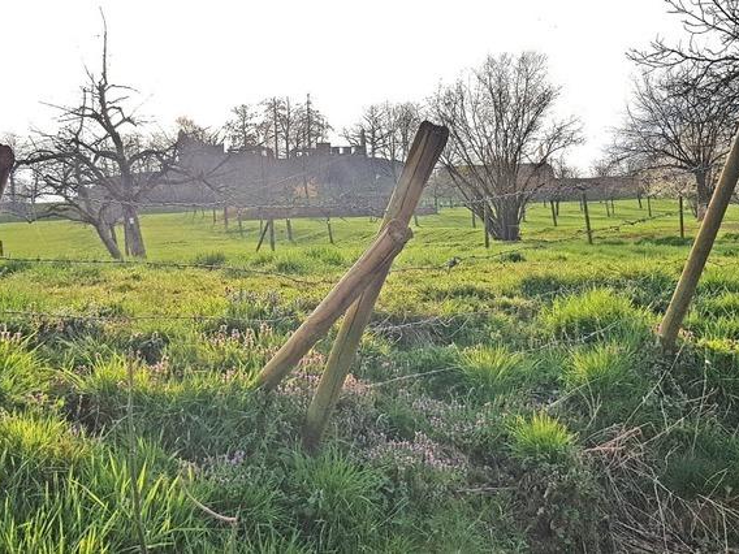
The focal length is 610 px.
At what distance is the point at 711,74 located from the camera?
1479 centimetres

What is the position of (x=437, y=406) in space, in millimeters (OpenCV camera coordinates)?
(498, 943, 4413)

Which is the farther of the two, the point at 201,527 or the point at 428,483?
the point at 428,483

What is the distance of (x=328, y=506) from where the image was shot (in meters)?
3.10

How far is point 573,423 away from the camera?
435cm

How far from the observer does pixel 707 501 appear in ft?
13.2

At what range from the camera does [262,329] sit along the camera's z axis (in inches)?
197

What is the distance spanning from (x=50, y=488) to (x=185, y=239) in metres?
46.2

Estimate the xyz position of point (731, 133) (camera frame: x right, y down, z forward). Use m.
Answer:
(10.63, -4.22, 17.74)

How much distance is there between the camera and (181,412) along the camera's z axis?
360 centimetres

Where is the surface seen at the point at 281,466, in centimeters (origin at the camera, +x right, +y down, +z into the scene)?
(-50, 107, 342)

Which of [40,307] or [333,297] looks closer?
[333,297]

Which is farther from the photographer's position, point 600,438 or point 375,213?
point 375,213

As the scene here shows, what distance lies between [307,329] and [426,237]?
36.9m

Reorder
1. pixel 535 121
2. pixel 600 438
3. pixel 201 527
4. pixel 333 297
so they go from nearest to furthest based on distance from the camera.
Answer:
pixel 201 527 → pixel 333 297 → pixel 600 438 → pixel 535 121

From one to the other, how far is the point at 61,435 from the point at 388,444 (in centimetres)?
186

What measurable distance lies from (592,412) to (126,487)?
3252mm

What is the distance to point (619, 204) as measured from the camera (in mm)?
75678

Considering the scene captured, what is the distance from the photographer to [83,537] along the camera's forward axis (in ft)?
7.95

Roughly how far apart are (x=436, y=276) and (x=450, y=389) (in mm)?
5014

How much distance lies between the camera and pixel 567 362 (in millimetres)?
5098

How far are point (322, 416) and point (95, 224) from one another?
81.2 ft

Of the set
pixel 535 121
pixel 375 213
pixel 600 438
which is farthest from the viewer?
pixel 535 121
